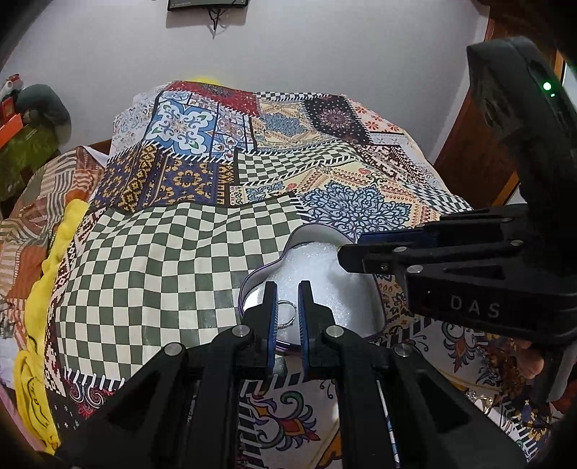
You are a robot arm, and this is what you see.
Input: I'd like the distance from the camera to the spot at <291, 235>. Measure in inches.
Output: 6.7 in
Input: Need the closer of the spot at <294, 274> and the spot at <247, 101> to the camera.
Output: the spot at <294, 274>
Input: How far does the patchwork bedspread at <188, 253> lie from the point of view of this shot, in inches?
Output: 7.1 in
Input: What's the z-distance of the heart-shaped box at <326, 274> from the camera, in inches?
Output: 6.3 in
Input: What's the z-distance of the spot at <243, 56> from the camera, in inches?
Output: 35.3 in
Input: What's the depth to the spot at <116, 157>, in inches?
Output: 11.5 in
Input: I want to know how far the spot at <146, 200> is from the camera. Measure in inches.
Output: 9.5 in
Input: Is the spot at <164, 218> less than 4 in out from the lens?
Output: no
